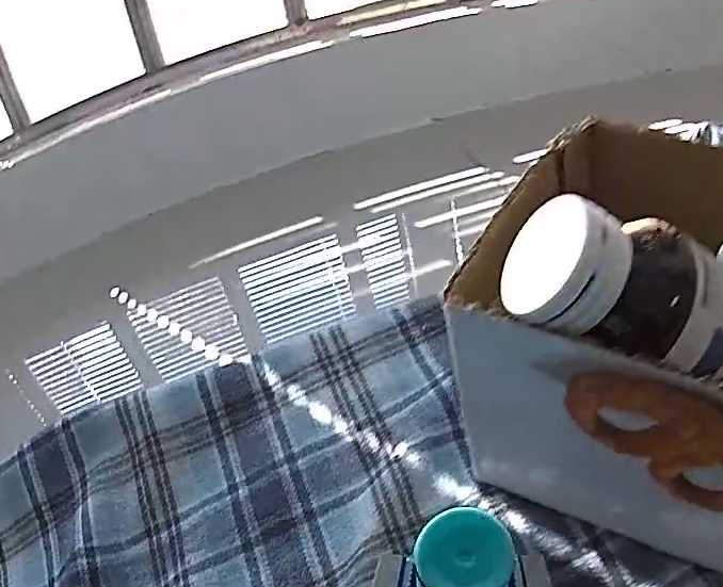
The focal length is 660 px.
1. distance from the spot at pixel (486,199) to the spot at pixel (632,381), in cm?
About 26cm.
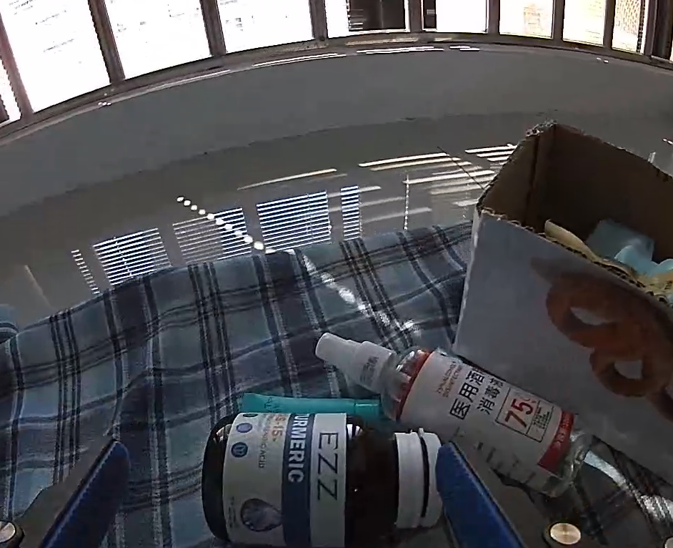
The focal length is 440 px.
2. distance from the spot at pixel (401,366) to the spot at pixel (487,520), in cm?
About 12cm.
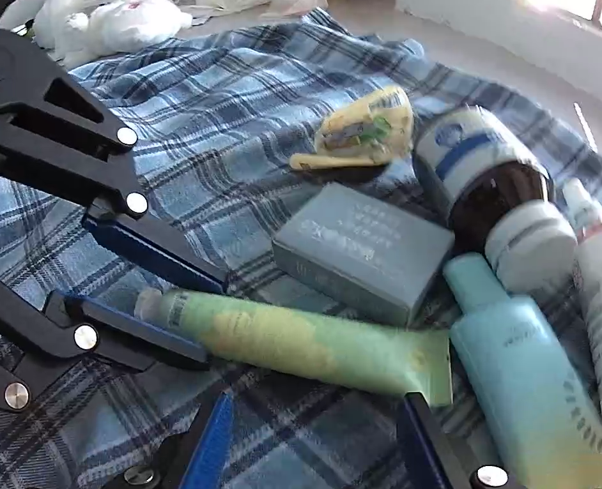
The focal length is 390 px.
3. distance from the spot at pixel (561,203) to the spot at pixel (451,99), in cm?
About 13cm.
